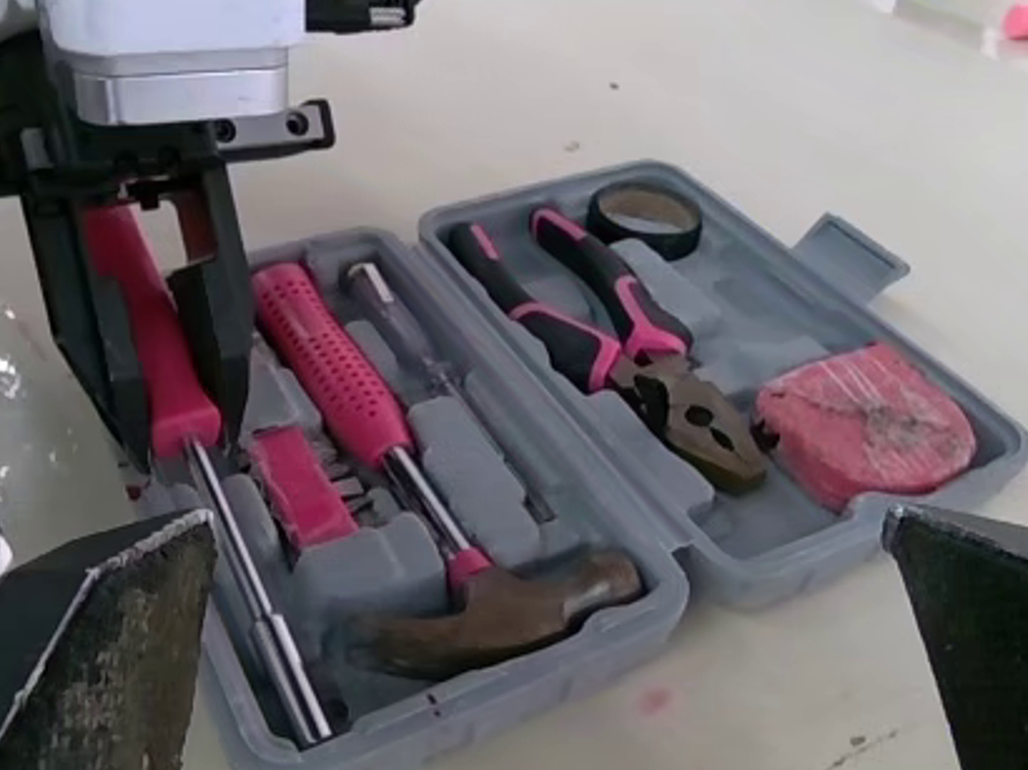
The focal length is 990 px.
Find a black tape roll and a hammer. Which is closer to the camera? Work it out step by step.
Black tape roll: pixel (645, 211), depth: about 36.8 cm
Hammer: pixel (505, 618), depth: about 24.1 cm
Depths: 24.1 < 36.8
Closer: hammer
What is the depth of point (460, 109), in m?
0.46
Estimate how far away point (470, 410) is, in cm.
29.8
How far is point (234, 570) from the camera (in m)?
0.25
